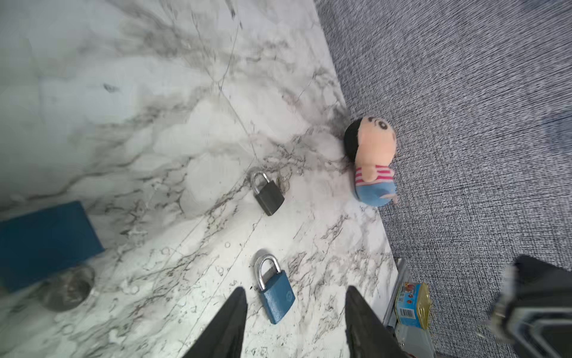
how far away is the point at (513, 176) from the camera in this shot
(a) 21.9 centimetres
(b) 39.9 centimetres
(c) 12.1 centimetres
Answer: b
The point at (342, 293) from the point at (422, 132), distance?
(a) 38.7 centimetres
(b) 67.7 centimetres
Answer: a
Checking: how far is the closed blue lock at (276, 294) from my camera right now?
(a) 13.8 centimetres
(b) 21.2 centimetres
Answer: b
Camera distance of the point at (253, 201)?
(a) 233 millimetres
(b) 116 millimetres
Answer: a
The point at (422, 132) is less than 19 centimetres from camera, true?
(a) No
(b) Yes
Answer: a
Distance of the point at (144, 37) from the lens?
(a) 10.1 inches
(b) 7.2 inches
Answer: b
